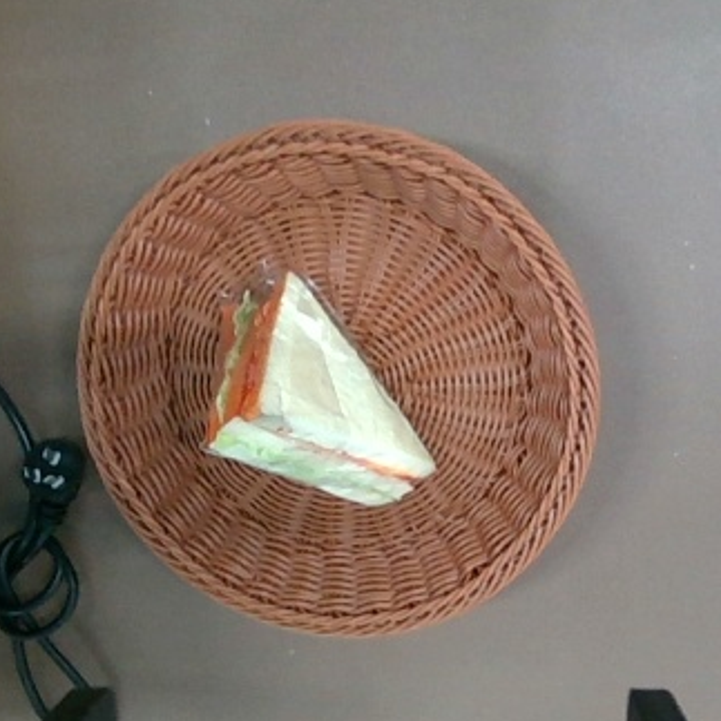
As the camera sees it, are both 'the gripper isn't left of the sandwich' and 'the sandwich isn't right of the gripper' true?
Yes.
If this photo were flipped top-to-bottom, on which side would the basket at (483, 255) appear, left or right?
Right.
